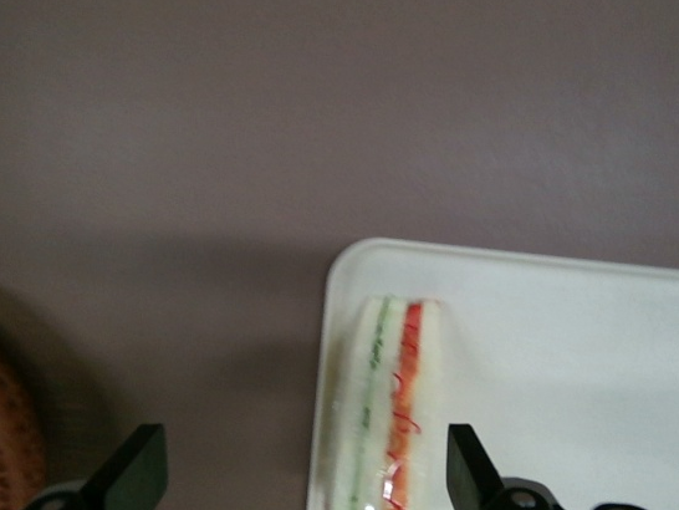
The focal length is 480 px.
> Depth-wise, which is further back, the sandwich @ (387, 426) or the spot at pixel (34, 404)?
The spot at pixel (34, 404) is further away.
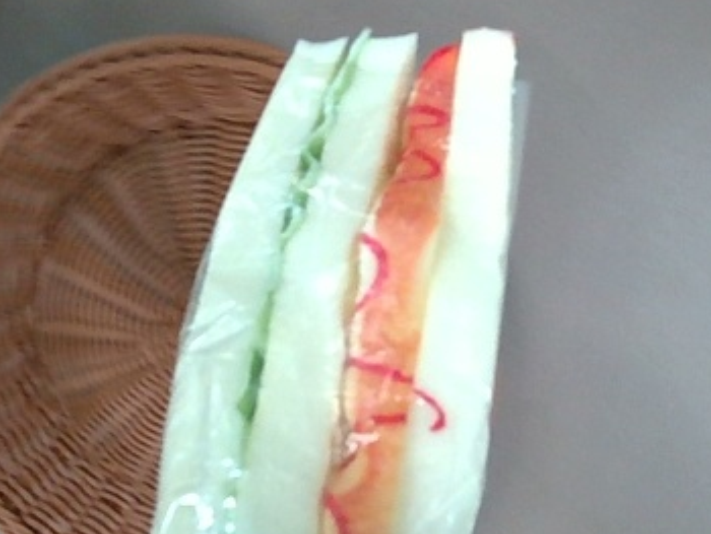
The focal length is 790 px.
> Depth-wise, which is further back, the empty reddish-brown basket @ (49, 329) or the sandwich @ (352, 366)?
The empty reddish-brown basket is further away.
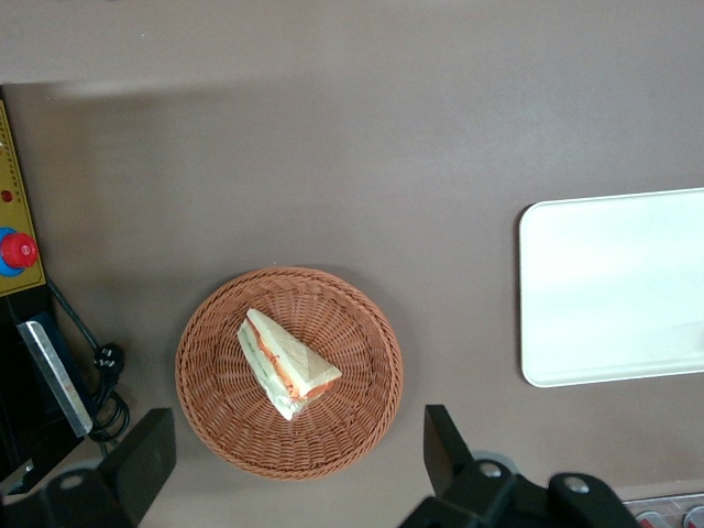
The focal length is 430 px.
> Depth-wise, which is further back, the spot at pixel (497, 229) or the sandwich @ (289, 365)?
The spot at pixel (497, 229) is further away.
